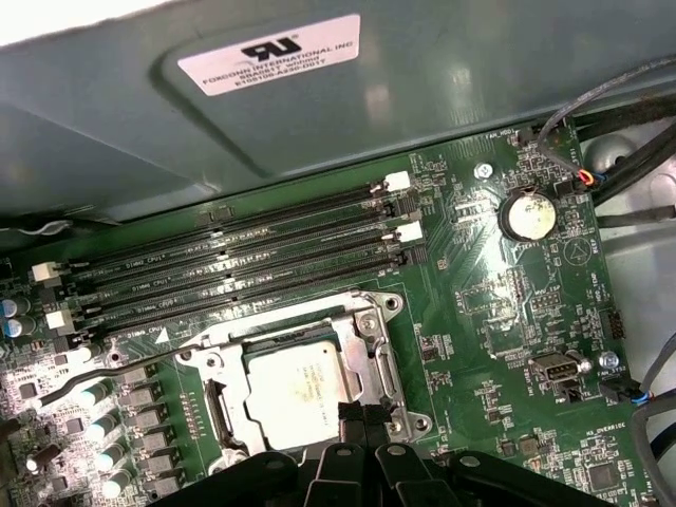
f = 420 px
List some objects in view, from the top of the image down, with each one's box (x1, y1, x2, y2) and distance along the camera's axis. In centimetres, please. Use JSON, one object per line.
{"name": "black cable", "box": [537, 55, 676, 177], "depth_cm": 15.0}
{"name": "black cable", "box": [575, 93, 676, 129], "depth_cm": 19.4}
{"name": "black cable", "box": [593, 123, 676, 206], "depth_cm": 18.8}
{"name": "green motherboard", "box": [0, 125, 650, 507], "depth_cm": 18.4}
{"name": "silver screw", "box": [474, 163, 493, 180], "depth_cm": 18.1}
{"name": "black cable", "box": [597, 205, 676, 228], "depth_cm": 19.6}
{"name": "silver cylindrical capacitor", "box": [0, 296, 32, 319], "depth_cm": 17.8}
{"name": "silver cylindrical capacitor", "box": [3, 316, 37, 338], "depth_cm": 18.0}
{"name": "black cable", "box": [35, 344, 201, 409], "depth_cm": 18.5}
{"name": "silver screw", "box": [598, 351, 620, 370], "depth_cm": 18.3}
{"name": "silver cylindrical capacitor", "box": [77, 382, 108, 408], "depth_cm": 17.9}
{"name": "black cable", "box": [630, 390, 676, 507], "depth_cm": 18.1}
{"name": "silver cylindrical capacitor", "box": [86, 414, 117, 442], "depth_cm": 17.9}
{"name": "silver cylindrical capacitor", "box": [95, 443, 125, 472], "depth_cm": 18.0}
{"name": "silver cylindrical capacitor", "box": [26, 444, 61, 473], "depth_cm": 17.8}
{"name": "silver screw", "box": [459, 455, 481, 468], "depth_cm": 10.3}
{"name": "silver cylindrical capacitor", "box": [101, 469, 132, 499], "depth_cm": 18.1}

